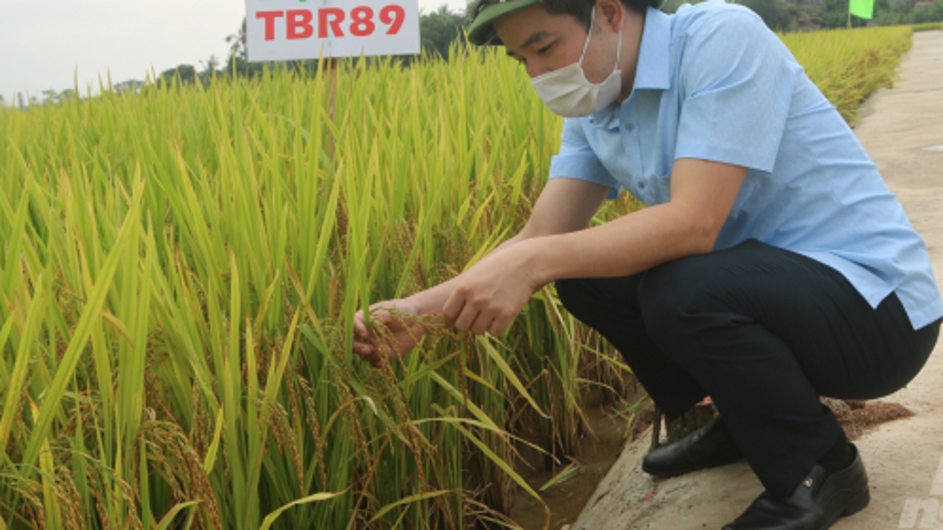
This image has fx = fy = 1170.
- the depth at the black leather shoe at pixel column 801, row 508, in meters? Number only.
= 1.80
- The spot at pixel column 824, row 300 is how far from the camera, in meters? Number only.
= 1.85
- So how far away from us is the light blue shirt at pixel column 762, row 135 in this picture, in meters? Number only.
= 1.81
